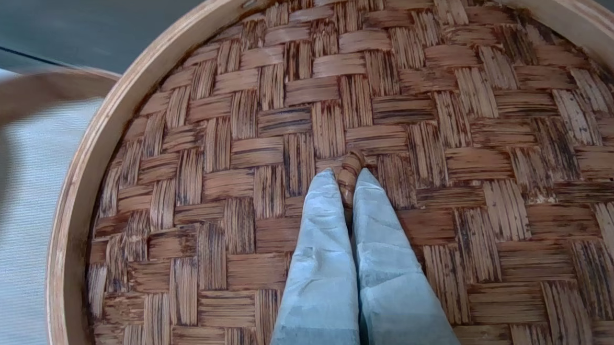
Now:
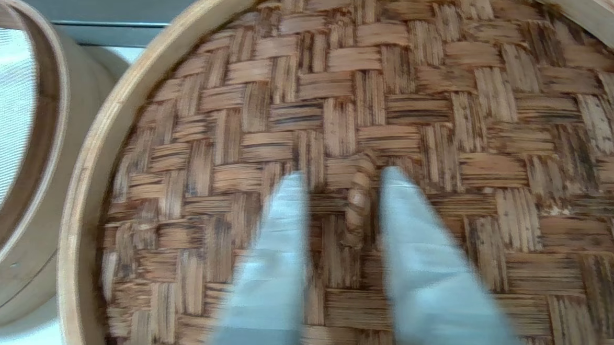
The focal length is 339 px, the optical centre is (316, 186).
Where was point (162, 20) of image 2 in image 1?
hidden
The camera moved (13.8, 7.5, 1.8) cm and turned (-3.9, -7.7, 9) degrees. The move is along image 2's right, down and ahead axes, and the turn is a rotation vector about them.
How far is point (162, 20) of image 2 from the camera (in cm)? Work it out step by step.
In image 1: hidden, so can't triangulate
Depth ≈ 35.2 cm
